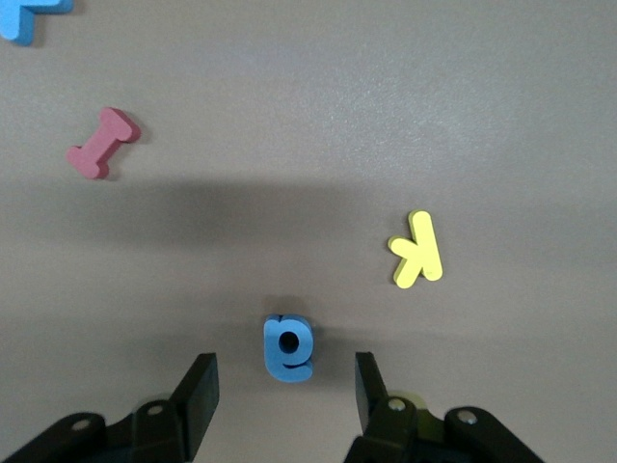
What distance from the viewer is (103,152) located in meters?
0.16

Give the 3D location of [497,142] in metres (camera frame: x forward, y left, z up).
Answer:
(0.167, -0.085, 0.041)

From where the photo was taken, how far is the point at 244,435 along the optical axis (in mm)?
194

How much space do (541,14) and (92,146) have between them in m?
0.20

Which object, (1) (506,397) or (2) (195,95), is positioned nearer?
(2) (195,95)

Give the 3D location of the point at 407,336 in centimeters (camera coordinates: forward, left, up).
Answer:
(18.4, -4.8, -5.1)

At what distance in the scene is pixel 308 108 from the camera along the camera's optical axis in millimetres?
166

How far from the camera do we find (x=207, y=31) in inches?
6.32

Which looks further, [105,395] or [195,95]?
[105,395]

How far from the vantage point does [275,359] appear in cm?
17.9

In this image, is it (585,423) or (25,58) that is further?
(585,423)

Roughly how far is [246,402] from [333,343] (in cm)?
5.5

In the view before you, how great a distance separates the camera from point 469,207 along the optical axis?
17.3 centimetres

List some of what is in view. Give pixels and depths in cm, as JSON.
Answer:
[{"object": "blue letter", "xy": [288, 347], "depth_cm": 18.5}, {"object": "yellow letter", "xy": [416, 251], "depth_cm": 16.7}, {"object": "red letter", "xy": [101, 143], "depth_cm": 16.2}]

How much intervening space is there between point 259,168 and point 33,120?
0.345 ft

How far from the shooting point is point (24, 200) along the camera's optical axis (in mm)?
174

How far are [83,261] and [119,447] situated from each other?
0.10 meters

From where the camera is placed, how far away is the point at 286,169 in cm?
17.1
